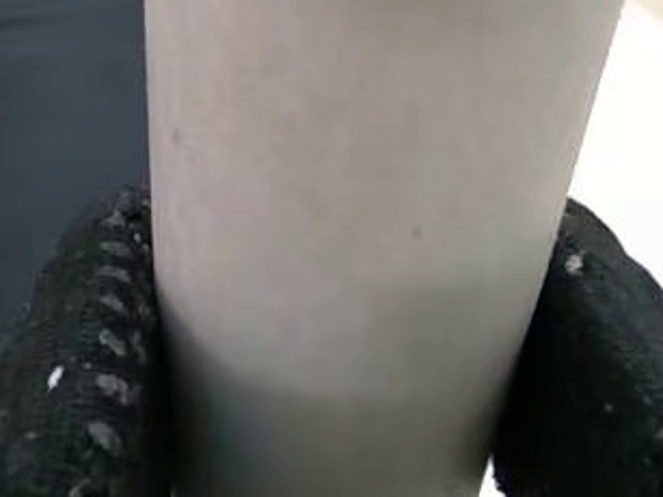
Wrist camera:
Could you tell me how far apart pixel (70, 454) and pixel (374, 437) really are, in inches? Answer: Looks like 1 in.
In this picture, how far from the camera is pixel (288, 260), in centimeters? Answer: Depth: 6 cm.
